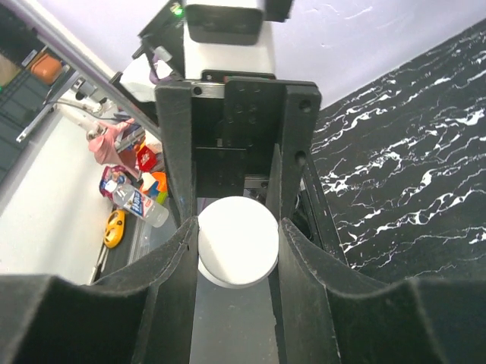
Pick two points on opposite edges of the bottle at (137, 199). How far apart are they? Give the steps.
Physical size ≈ 6.1 cm
Opposite edges: (130, 211), (141, 193)
Size in the image = √((141 - 130)² + (211 - 193)²) = 21 px
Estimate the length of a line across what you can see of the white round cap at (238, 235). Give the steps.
Physical size ≈ 4.2 cm
Opposite edges: (238, 196), (238, 287)
Size in the image = 287 - 196 = 91 px
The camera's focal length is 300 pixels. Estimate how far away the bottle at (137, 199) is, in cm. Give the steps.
Distance = focal length × physical size / size in the image = 300 × 6.1 / 21 = 87.1 cm
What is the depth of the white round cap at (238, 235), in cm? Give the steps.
Distance = focal length × physical size / size in the image = 300 × 4.2 / 91 = 13.8 cm
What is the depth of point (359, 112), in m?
0.69
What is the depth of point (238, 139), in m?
0.21
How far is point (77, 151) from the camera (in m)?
2.40
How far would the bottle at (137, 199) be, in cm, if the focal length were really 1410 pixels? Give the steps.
Distance = focal length × physical size / size in the image = 1410 × 6.1 / 21 = 409.6 cm
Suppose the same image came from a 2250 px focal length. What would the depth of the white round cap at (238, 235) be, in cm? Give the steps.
Distance = focal length × physical size / size in the image = 2250 × 4.2 / 91 = 103.8 cm
